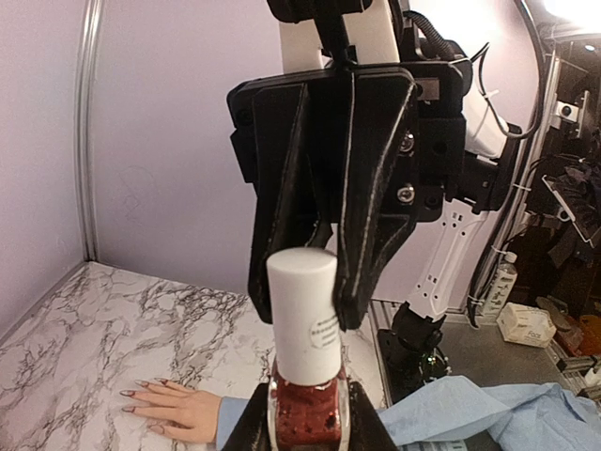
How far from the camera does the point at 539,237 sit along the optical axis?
1114mm

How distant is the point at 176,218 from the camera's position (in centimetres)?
68.0

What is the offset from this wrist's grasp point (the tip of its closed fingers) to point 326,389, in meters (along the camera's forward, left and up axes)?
(-0.022, -0.004, 0.015)

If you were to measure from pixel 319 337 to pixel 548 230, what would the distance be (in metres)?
1.467

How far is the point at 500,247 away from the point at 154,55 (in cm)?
89.7

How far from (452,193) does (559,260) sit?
4.797 feet

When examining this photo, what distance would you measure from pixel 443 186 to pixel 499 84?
1.981 ft

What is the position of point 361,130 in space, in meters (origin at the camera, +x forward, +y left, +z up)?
(0.087, -0.016, 0.029)

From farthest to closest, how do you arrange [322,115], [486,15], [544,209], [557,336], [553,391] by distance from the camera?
[557,336]
[544,209]
[486,15]
[553,391]
[322,115]

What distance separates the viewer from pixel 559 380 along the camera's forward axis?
533 millimetres

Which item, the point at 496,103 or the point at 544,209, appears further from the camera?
the point at 544,209

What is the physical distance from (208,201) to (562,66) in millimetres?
865

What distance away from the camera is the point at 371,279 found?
0.081 metres

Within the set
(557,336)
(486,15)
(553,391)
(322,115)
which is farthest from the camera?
(557,336)

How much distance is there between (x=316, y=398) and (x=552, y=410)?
656 millimetres

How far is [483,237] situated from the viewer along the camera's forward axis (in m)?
0.698

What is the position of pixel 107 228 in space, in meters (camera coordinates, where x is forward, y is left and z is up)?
(0.695, 0.503, 0.007)

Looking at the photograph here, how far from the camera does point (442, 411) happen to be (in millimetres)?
393

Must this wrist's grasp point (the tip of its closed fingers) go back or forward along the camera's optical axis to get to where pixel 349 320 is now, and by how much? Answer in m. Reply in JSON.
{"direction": "back", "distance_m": 0.022}

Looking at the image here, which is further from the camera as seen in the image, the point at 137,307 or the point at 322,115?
the point at 137,307

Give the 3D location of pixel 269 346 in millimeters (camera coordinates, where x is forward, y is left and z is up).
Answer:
(561, 68, -213)

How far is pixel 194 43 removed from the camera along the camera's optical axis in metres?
0.531

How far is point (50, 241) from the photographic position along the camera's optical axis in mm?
553

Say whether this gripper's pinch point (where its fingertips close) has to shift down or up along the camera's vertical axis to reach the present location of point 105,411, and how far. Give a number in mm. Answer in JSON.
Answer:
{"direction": "down", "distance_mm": 211}

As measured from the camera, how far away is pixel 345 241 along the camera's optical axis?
0.237 ft

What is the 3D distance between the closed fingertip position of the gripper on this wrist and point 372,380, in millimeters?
491

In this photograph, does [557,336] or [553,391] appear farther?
[557,336]
